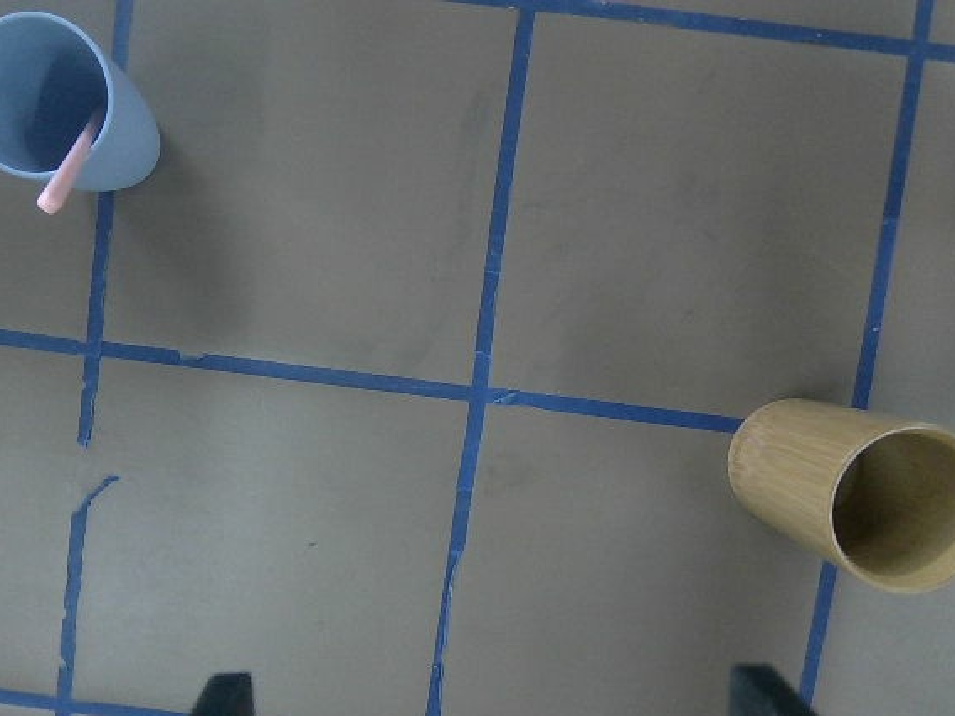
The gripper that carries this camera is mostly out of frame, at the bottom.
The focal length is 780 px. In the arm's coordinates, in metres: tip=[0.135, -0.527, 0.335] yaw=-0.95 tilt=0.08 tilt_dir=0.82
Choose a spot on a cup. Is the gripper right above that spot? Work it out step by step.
Cup: at (47, 103)
Going straight down, the gripper lands at: (458, 476)
Offset right in the image ~ -0.230 m
Offset up in the image ~ 0.226 m
Image right, in the arm's axes = (cos(yaw), sin(yaw)) = (cos(-0.95), sin(-0.95)) = (0.582, -0.813)
Image up, in the arm's axes = (-sin(yaw), cos(yaw)) = (0.813, 0.582)
Move = offset right * image right + offset up * image up = -0.230 * (0.582, -0.813) + 0.226 * (0.813, 0.582) = (0.050, 0.319) m
Target = tip + move = (0.135, -0.527) + (0.050, 0.319) = (0.185, -0.208) m
Distance to move = sqrt(0.050**2 + 0.319**2) = 0.323 m
Lined up (within 0.02 m)? 0.323 >= 0.02, so no
